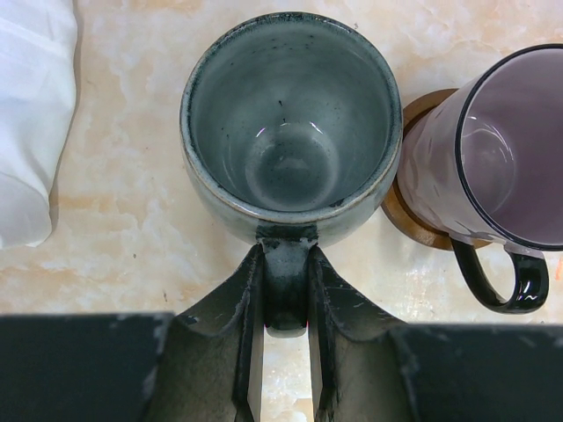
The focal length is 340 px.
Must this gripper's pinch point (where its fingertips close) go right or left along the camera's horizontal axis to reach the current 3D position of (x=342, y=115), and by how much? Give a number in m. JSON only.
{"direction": "right", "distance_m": 0.026}

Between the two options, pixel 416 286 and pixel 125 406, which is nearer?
pixel 125 406

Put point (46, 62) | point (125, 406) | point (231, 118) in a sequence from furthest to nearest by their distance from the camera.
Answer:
1. point (46, 62)
2. point (231, 118)
3. point (125, 406)

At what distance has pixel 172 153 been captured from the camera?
23.2 cm

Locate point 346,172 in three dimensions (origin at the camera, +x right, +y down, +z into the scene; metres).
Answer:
(0.029, -0.019, 0.166)

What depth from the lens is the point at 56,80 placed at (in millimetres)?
219

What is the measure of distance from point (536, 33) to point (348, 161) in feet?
0.641

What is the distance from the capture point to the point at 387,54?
0.238 meters

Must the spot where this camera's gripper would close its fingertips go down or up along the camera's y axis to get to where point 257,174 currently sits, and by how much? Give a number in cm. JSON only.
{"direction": "up", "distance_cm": 3.8}

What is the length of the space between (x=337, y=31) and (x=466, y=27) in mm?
162

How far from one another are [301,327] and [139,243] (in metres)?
0.142

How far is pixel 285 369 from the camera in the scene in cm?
23.4

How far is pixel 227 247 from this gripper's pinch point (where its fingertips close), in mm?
93

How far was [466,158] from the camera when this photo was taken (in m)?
0.227

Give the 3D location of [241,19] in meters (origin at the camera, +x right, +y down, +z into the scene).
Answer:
(-0.031, -0.132, 0.234)

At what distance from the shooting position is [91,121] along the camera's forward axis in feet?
0.753

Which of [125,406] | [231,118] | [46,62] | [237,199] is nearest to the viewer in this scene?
[125,406]

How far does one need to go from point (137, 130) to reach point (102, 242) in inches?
3.10

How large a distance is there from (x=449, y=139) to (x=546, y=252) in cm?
15.8

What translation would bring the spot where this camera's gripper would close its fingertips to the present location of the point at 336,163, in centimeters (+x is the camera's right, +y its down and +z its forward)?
(2.4, -4.3, 2.3)

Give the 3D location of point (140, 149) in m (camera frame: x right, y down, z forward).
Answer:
(-0.098, -0.042, 0.231)

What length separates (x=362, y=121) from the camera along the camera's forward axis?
15.2 cm

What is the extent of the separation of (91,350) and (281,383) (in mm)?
227

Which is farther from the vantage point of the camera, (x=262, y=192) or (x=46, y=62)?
(x=46, y=62)

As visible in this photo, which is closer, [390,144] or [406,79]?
[390,144]

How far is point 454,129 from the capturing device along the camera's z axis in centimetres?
14.6

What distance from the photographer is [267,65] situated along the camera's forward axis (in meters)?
0.150
